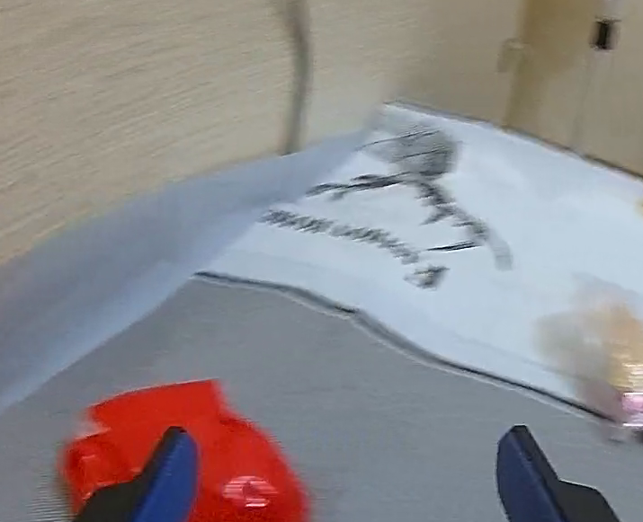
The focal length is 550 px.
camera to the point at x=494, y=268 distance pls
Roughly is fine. about 34 cm
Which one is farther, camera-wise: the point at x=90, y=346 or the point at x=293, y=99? the point at x=293, y=99
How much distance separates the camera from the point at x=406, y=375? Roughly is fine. about 25 cm
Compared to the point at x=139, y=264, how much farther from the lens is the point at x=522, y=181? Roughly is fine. about 18 cm
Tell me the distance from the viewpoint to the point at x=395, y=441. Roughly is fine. about 22 cm
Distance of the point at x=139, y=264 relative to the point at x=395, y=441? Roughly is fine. about 15 cm
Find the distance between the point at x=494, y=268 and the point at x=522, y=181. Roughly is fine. about 15 cm
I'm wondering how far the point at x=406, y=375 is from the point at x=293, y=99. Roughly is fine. about 21 cm
